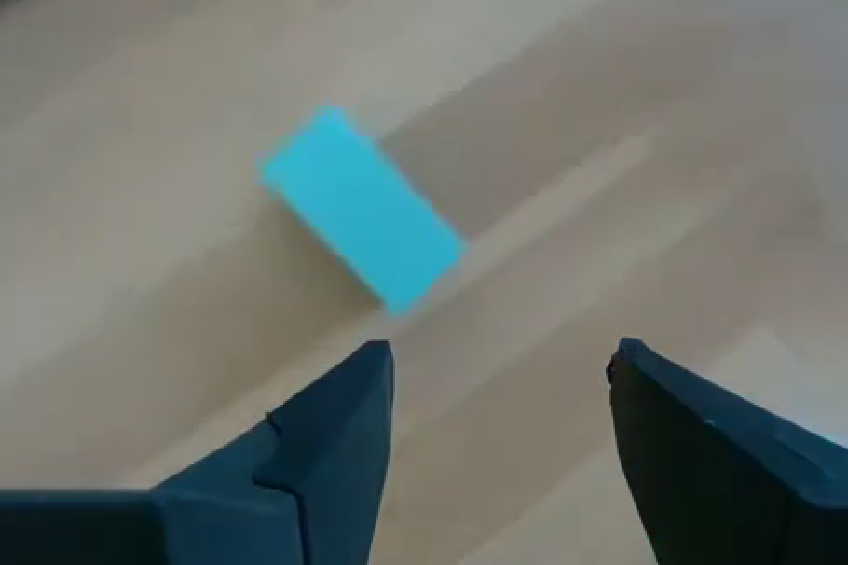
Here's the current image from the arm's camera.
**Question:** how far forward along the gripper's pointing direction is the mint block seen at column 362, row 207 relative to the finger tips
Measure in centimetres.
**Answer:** 8.7 centimetres

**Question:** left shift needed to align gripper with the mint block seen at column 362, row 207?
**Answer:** Yep

